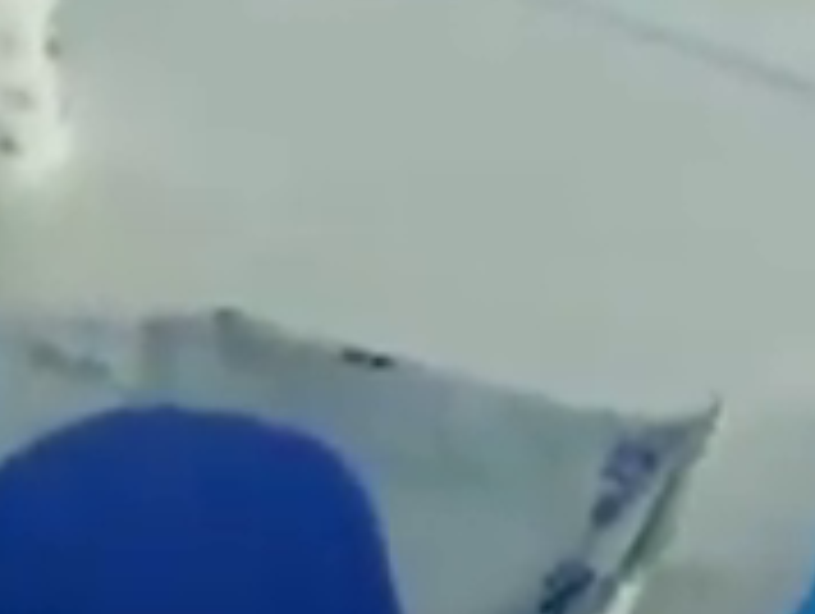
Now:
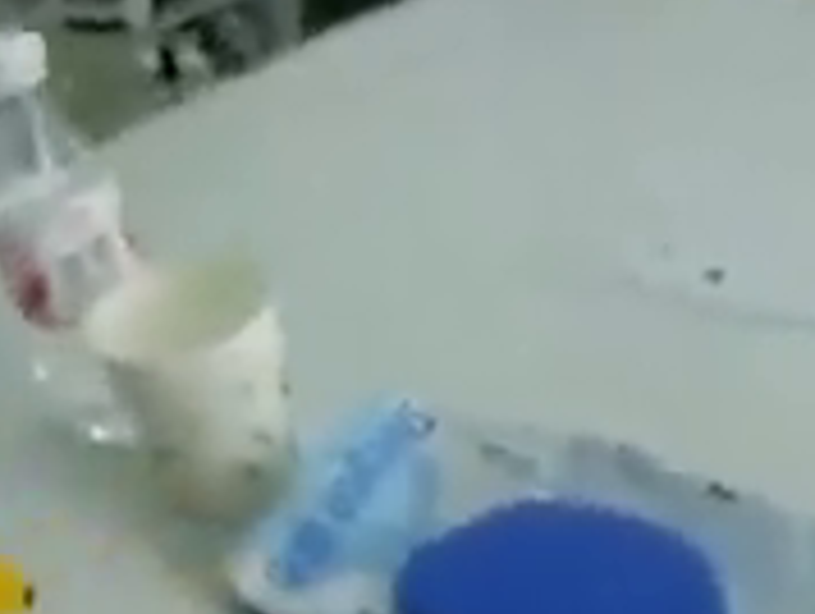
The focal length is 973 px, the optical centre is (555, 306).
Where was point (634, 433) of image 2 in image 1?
[455, 129]
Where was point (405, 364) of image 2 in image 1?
[213, 40]
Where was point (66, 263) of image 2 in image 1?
out of view
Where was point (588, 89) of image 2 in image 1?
out of view
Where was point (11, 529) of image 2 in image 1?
out of view
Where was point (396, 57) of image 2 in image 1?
out of view
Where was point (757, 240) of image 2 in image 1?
out of view
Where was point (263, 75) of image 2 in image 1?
out of view
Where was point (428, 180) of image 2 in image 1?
out of view
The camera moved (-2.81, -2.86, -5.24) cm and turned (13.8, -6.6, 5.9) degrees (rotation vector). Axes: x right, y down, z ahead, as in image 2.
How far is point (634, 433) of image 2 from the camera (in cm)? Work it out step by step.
Same point in image 1: (455, 129)
Lens distortion: small
Without the rotation = (455, 129) rotated by (-13.8, 6.6, -5.9) degrees = (563, 371)
Disparity in x = 563 - 634 = -71 px
Pixels from centre = 563 - 555 = 8 px
Depth = (focal length · move right - pixels from centre · move ahead) / disparity = (973 · (-2.81) - 8 · (-5.24)) / (-71) = (-2734.13 - (-41.92)) / (-71) = -2692.21 / (-71) = 37.9 cm
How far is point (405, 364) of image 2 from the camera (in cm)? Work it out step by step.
Same point in image 1: (213, 40)
Lens distortion: too large to triangulate
Estimated depth ≈ 42.1 cm
